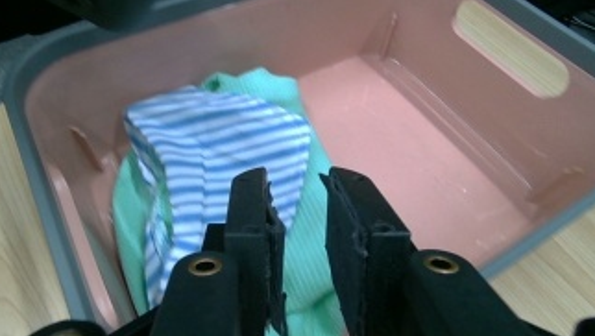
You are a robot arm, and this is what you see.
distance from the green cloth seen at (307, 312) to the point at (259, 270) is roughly 137 mm
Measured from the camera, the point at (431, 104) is 306 mm away.
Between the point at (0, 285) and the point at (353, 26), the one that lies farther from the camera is the point at (353, 26).
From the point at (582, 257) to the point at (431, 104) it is 135 mm.
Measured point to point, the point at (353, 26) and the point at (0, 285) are 283 mm apart.
